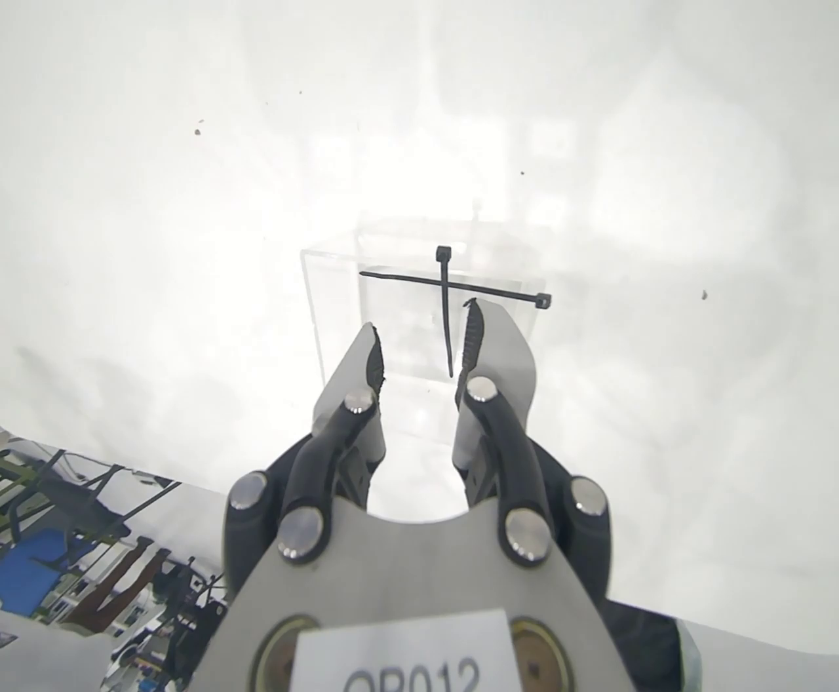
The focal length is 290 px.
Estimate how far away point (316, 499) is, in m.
0.061
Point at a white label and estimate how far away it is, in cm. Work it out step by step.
Pixel: (464, 652)
Edge pixels: (296, 650), (512, 650)
Apparent span = 512 − 296 = 216 px
Physical span ≈ 3.2 cm
Distance from the camera = focal length × physical span / apparent span = 290 × 3.2 / 216 = 4.3 cm
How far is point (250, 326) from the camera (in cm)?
20.3
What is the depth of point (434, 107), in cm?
11.5
